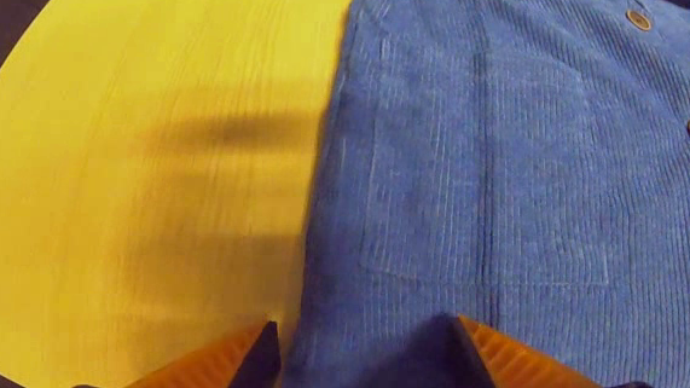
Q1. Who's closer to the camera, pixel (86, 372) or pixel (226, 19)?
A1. Pixel (86, 372)

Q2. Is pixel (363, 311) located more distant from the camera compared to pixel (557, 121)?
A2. No

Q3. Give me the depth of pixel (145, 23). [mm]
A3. 257 mm

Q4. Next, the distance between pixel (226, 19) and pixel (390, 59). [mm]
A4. 129 mm

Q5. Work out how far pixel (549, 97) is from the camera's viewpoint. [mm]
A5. 187 mm

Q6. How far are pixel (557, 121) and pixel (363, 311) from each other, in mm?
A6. 148 mm

